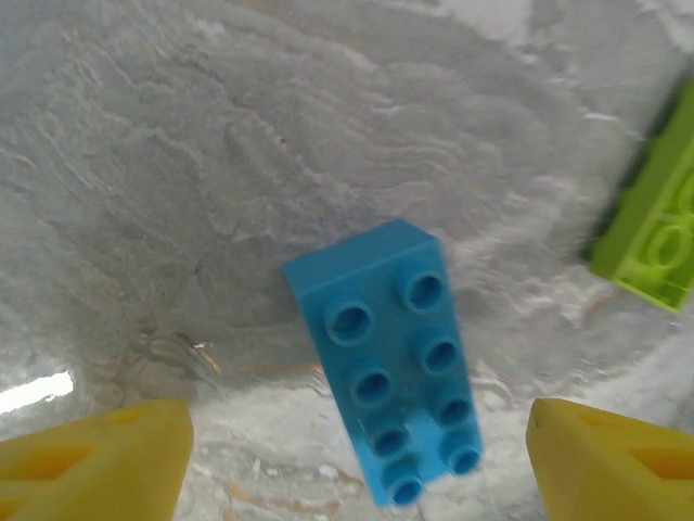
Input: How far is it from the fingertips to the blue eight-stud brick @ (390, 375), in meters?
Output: 0.013 meters.
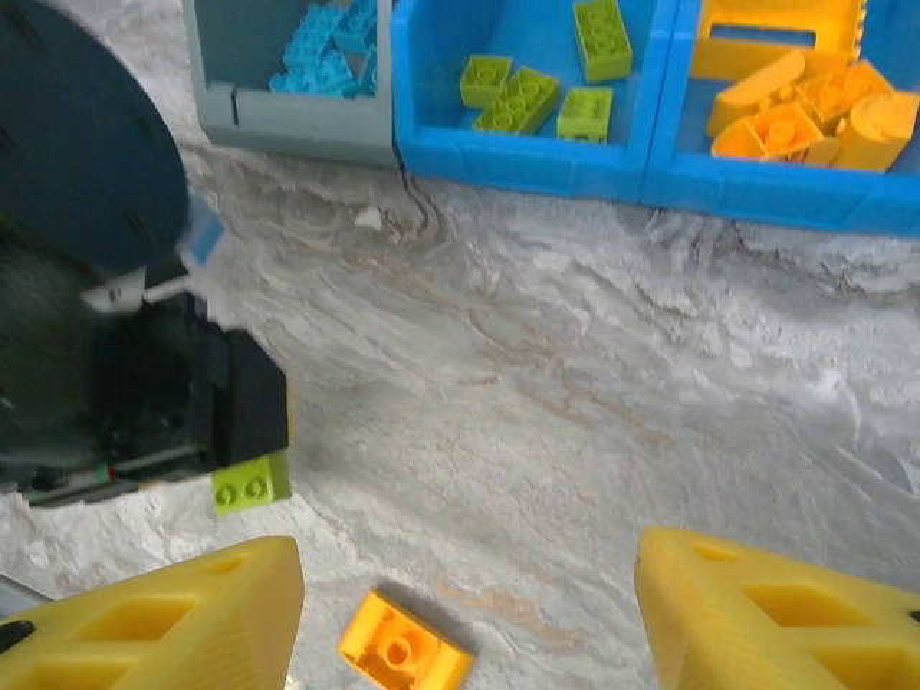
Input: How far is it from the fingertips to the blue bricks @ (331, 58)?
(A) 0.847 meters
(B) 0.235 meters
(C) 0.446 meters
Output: C
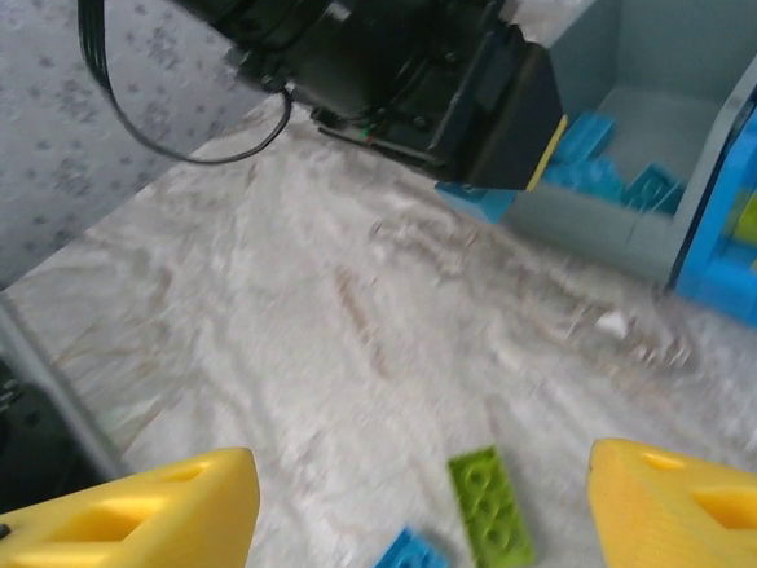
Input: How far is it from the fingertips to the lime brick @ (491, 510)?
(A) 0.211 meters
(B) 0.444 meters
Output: A
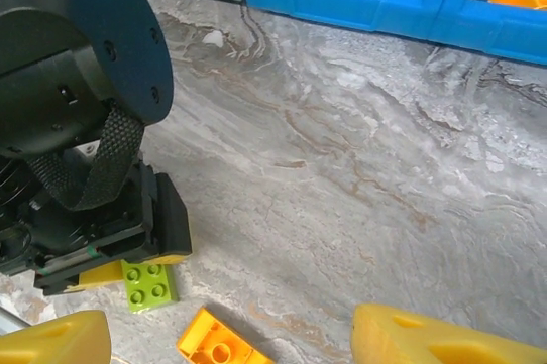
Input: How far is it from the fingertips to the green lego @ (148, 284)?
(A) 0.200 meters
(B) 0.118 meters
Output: A
